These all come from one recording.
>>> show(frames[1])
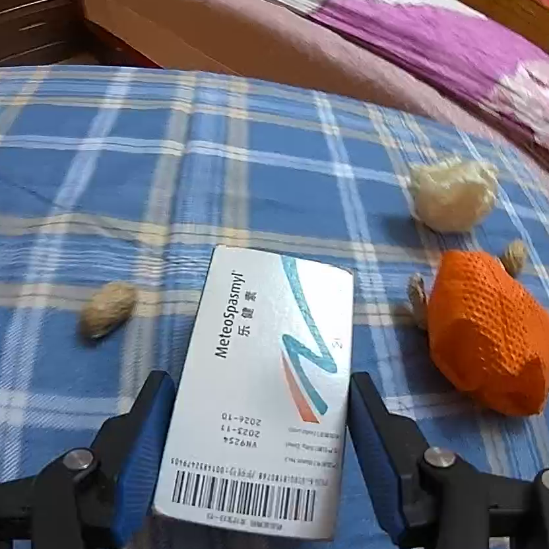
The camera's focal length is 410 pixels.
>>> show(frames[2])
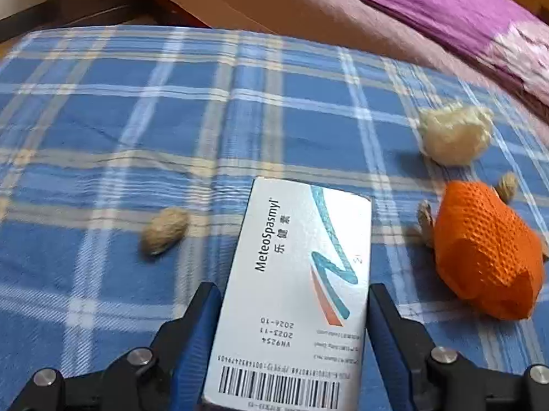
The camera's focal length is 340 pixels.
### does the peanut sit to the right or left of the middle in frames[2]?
left

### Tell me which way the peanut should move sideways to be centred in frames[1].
right

